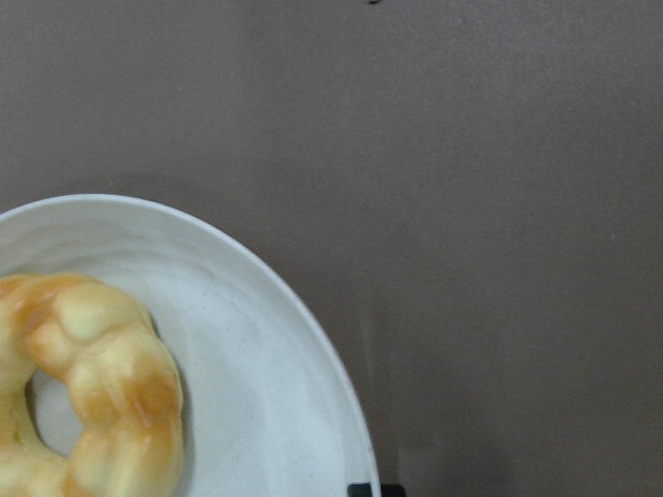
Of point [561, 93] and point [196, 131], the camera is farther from point [196, 131].
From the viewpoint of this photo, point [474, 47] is fifteen centimetres away.
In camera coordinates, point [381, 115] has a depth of sixteen centimetres.
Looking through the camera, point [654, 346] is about fourteen centimetres away.
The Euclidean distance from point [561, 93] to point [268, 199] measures ten centimetres.
